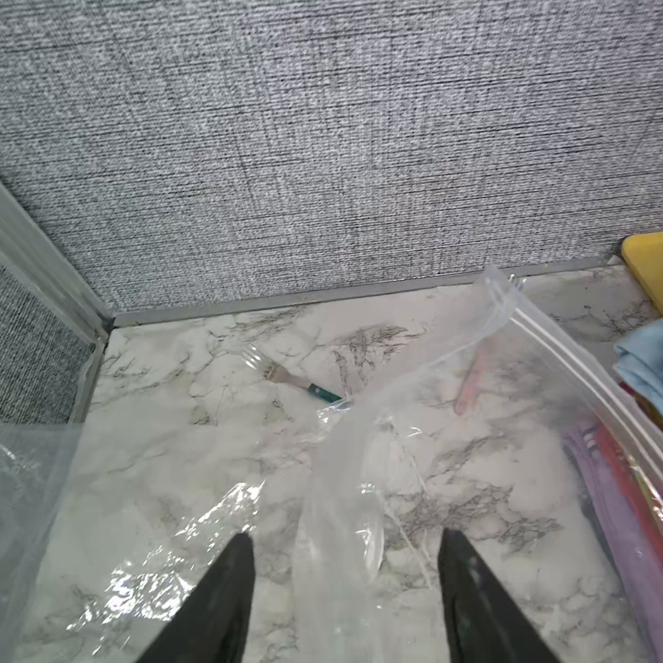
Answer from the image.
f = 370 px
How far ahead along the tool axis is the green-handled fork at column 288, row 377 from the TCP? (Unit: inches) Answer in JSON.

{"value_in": 13.5}

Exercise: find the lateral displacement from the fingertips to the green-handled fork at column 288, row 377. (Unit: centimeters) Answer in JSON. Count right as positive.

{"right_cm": -6.7}

